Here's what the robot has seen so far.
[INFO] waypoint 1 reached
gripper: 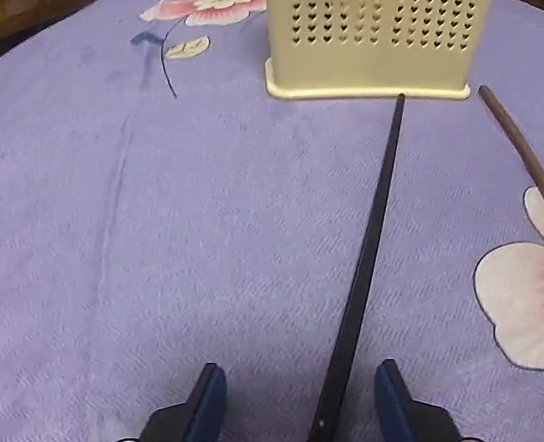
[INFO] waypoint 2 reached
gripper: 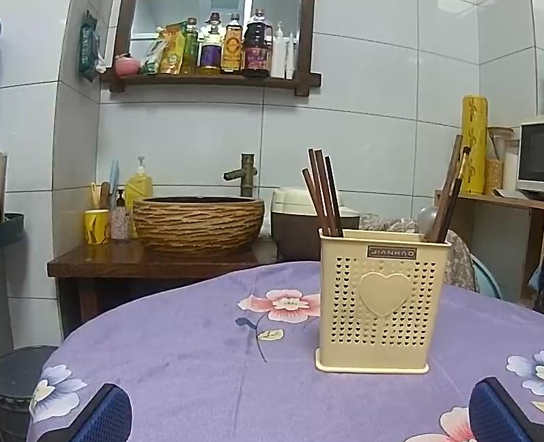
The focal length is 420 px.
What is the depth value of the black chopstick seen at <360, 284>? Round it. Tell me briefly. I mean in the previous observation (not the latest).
It's about 15 centimetres away.
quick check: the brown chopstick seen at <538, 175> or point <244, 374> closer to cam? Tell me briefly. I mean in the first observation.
The nearer one is point <244, 374>.
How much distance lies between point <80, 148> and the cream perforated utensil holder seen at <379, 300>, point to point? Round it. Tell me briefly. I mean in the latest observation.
111 centimetres or so.
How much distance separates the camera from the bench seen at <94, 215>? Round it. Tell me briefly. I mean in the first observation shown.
It's 18 centimetres away.
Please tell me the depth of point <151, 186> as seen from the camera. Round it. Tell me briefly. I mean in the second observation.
140 centimetres, roughly.
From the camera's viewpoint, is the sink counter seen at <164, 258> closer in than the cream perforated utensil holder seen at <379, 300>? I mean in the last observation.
no
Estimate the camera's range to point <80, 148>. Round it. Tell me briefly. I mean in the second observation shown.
Somewhere near 122 centimetres.
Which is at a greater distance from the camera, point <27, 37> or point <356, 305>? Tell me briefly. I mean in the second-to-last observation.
Looks like point <27, 37>.
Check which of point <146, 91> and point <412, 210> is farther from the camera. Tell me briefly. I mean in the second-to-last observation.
Farther: point <146, 91>
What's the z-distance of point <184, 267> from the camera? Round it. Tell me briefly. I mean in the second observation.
It's about 101 centimetres away.
